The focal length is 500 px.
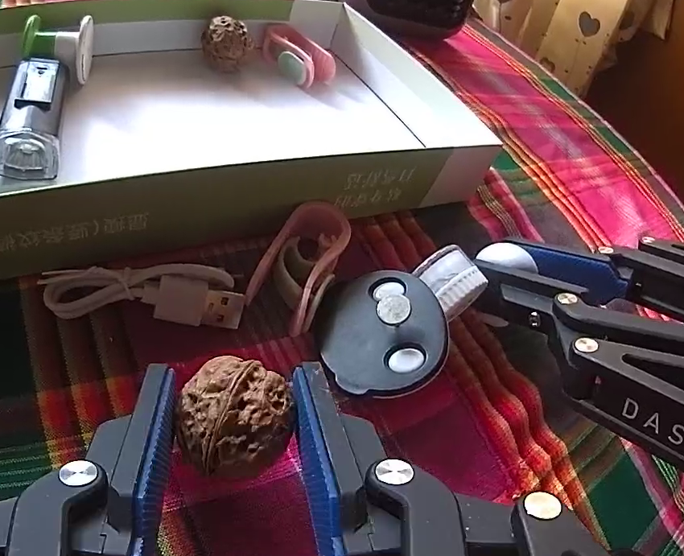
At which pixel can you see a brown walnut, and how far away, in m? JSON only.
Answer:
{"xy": [234, 418], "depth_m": 0.105}

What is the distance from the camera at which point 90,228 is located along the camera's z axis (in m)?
0.132

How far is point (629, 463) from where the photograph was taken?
0.173 m

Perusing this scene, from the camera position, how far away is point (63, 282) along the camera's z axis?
0.429 ft

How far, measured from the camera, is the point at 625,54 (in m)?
0.874

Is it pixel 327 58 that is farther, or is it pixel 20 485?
pixel 327 58

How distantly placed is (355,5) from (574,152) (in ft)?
0.654

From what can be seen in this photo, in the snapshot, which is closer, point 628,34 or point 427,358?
point 427,358

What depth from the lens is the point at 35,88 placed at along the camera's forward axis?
0.157 m

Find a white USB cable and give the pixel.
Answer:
(146, 293)

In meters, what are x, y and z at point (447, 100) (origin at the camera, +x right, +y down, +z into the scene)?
(0.056, -0.087, 0.235)

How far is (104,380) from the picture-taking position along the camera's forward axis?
0.414ft

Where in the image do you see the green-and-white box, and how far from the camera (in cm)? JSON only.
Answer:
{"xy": [154, 228], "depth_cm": 14.7}

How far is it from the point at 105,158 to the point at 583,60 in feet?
3.229

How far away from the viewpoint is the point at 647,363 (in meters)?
0.116

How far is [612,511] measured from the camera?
0.513 feet

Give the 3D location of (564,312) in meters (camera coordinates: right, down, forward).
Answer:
(0.070, 0.011, 0.143)

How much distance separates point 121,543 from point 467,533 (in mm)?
56

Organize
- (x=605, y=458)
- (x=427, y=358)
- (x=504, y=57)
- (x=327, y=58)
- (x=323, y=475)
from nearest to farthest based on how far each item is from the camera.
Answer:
(x=323, y=475), (x=427, y=358), (x=605, y=458), (x=327, y=58), (x=504, y=57)

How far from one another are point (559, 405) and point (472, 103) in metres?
0.221
